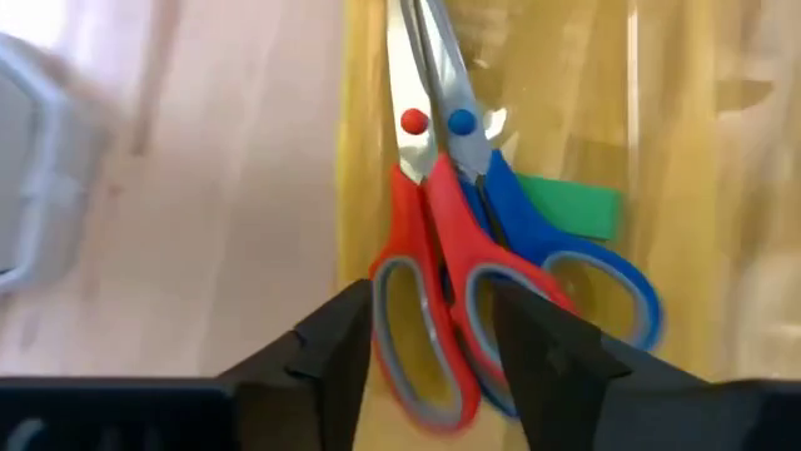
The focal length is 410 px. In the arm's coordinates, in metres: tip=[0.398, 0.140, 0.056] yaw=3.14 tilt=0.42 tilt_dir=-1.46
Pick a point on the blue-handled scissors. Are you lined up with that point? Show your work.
Blue-handled scissors: at (526, 219)
Going straight down, the gripper lands at: (438, 293)
Gap right in the image ≈ 0.029 m
Gap up in the image ≈ 0.023 m
Image right, in the arm's axes = (cos(yaw), sin(yaw)) = (cos(3.14), sin(3.14)) = (-1.000, 0.002)
Image up, in the arm's axes = (-sin(yaw), cos(yaw)) = (-0.002, -1.000)
Move = gap right × image right + gap up × image up = 0.029 × (-1.000, 0.002) + 0.023 × (-0.002, -1.000) = (-0.029, -0.023) m
New position = tip + move = (0.398, 0.140) + (-0.029, -0.023) = (0.369, 0.117) m
Distance to move = √((-0.029)² + (-0.023)²) = 0.037 m
Lined up (within 0.02 m)? 0.037 ≥ 0.02, so no
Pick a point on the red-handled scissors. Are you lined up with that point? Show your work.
Red-handled scissors: at (426, 251)
Going straight down, the gripper lands at: (438, 293)
Gap right in the image ≈ -0.004 m
Gap up in the image ≈ 0.013 m
Image right, in the arm's axes = (cos(yaw), sin(yaw)) = (cos(3.14), sin(3.14)) = (-1.000, 0.002)
Image up, in the arm's axes = (-sin(yaw), cos(yaw)) = (-0.002, -1.000)
Move = gap right × image right + gap up × image up = -0.004 × (-1.000, 0.002) + 0.013 × (-0.002, -1.000) = (0.004, -0.013) m
New position = tip + move = (0.398, 0.140) + (0.004, -0.013) = (0.402, 0.127) m
Distance to move = √(0.004² + (-0.013)²) = 0.014 m
Lined up (within 0.02 m)? 0.014 < 0.02, so yes
